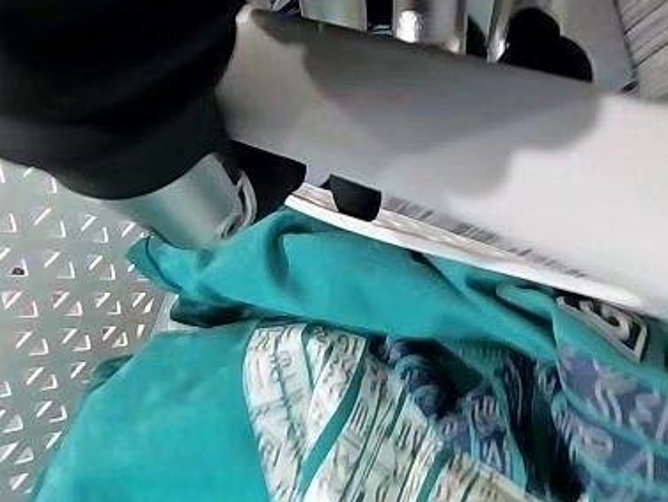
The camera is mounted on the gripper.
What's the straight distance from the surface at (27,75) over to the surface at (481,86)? approximately 6.1 centimetres
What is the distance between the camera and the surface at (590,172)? approximately 7.8 centimetres
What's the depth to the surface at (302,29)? approximately 9.8 centimetres
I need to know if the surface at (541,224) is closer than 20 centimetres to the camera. yes
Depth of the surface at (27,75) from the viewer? approximately 6.1 centimetres
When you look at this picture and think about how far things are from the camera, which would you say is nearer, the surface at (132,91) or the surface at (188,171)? the surface at (132,91)
